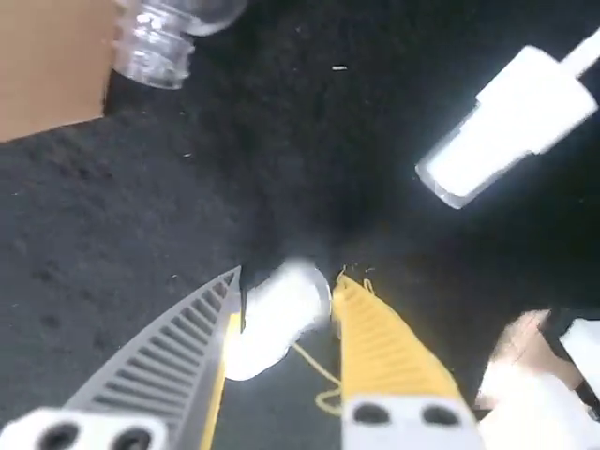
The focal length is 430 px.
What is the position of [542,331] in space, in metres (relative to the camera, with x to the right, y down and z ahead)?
(0.089, 0.039, 0.151)

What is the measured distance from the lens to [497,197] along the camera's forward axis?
143mm

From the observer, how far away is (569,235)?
0.461ft

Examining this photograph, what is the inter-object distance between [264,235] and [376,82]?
2.80 inches

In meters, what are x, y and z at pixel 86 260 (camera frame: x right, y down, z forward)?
(-0.094, 0.019, 0.200)

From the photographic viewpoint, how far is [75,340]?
216 millimetres

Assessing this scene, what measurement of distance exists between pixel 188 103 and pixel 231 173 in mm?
31

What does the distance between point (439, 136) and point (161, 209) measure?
0.113m

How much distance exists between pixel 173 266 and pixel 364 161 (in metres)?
0.094

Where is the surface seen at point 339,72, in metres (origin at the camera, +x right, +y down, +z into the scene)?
(0.017, -0.050, 0.146)

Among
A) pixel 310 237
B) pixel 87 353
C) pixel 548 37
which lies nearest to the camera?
pixel 548 37

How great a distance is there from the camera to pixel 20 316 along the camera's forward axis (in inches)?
8.77

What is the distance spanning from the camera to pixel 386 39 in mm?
139

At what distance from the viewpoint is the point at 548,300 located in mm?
148

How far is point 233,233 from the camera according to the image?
17.4cm

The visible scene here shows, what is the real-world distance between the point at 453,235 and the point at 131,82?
0.136 m

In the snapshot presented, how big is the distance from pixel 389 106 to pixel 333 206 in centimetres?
4.1

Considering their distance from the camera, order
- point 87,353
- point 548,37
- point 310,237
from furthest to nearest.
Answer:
1. point 87,353
2. point 310,237
3. point 548,37

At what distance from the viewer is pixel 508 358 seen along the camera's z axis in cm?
15.7

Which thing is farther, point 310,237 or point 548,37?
point 310,237

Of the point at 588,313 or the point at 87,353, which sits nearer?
the point at 588,313

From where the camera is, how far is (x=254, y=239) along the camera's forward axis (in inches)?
6.80
